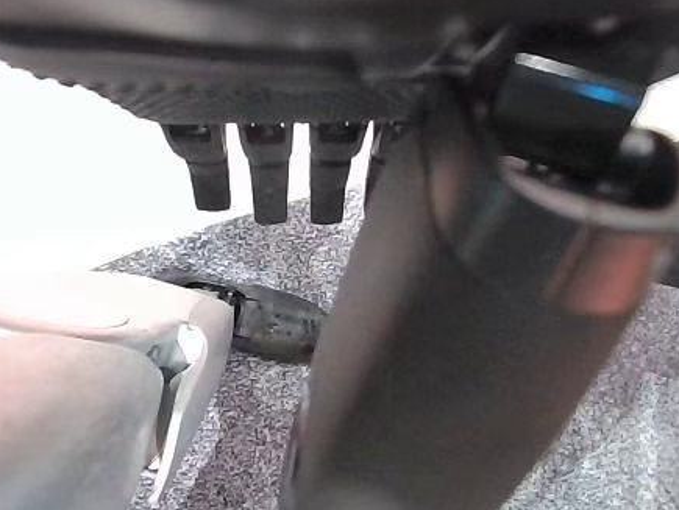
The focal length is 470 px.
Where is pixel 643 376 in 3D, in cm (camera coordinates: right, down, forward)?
(34.1, 13.7, 56.3)

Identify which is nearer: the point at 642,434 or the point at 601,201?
the point at 601,201

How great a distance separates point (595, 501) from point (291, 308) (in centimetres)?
38.9

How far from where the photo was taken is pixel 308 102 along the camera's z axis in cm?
7.3

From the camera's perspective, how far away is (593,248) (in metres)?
0.05

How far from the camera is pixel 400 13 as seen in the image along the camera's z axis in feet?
0.16

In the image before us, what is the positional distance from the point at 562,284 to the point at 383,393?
2.6cm

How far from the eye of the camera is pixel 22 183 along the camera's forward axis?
475 millimetres

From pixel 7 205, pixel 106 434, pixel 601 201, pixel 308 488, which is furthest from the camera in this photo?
pixel 7 205

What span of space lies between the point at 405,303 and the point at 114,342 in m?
0.15

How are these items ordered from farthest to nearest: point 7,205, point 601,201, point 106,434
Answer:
1. point 7,205
2. point 106,434
3. point 601,201

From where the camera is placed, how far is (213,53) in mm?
54

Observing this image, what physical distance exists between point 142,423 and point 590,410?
52.9 centimetres

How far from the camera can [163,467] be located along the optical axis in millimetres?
176

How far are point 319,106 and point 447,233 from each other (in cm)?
3.5

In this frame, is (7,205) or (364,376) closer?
(364,376)

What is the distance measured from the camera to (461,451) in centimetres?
6.7

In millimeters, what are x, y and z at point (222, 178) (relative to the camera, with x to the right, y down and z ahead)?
(-41, -26, 159)

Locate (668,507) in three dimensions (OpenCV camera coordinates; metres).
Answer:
(0.359, 0.276, 0.552)

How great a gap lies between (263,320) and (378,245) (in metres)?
0.41

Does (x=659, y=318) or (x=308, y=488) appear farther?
(x=659, y=318)

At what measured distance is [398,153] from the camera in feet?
0.21

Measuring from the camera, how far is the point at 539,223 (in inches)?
1.90
